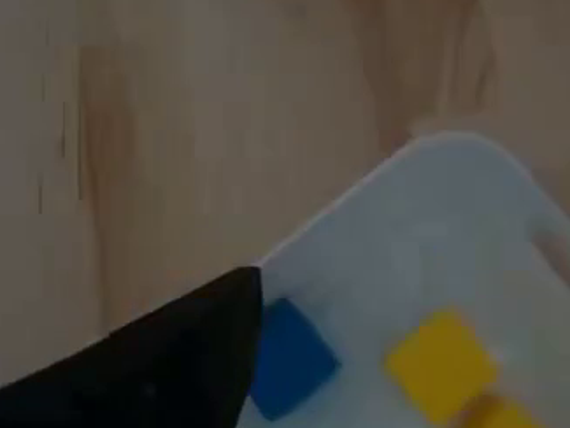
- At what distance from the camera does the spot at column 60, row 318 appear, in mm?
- Approximately 248 mm.
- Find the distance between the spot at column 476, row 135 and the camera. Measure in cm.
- The depth is 24.1 cm.
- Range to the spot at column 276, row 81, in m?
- The spot at column 276, row 81 sits about 0.259 m away.
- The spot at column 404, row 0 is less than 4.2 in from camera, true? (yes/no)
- no
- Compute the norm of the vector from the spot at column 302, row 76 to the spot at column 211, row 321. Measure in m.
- 0.188 m
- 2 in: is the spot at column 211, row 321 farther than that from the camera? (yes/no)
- yes
